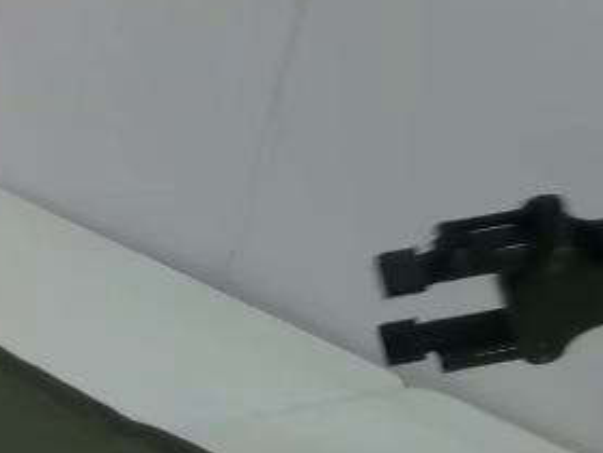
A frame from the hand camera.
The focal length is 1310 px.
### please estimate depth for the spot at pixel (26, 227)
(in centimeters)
108.1

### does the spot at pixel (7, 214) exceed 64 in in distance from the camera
No

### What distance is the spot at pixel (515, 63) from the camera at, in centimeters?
94.6

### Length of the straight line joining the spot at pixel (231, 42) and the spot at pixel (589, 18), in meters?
0.296

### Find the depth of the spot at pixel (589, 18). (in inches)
36.2

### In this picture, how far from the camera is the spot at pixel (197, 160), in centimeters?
109.1

